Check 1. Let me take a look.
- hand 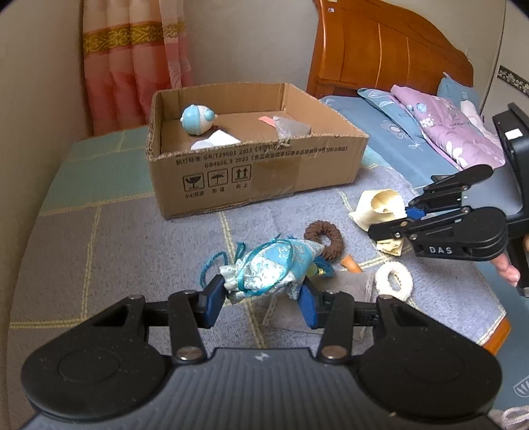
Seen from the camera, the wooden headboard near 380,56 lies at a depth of 0.956 m.
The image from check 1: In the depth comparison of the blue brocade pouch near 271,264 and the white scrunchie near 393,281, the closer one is the blue brocade pouch.
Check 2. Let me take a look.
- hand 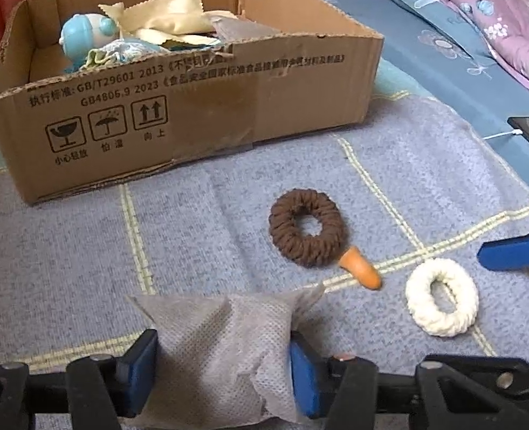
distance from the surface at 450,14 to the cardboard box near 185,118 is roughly 0.965 m
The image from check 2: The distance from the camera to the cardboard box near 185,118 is 0.227 m.
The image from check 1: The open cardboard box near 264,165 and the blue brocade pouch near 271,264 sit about 0.140 m from each other.
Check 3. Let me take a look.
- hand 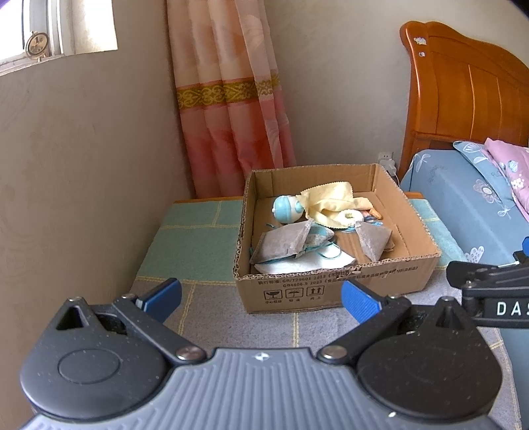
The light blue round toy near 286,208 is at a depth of 0.381 m.
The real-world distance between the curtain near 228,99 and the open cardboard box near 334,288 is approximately 0.573 m.
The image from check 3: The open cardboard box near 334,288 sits 0.267 m from the camera.
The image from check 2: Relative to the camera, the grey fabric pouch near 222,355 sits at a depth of 0.135 m.
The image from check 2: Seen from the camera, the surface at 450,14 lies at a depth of 0.874 m.
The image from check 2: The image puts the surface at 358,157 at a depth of 0.278 m.
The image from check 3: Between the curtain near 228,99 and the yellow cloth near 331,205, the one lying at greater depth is the curtain.
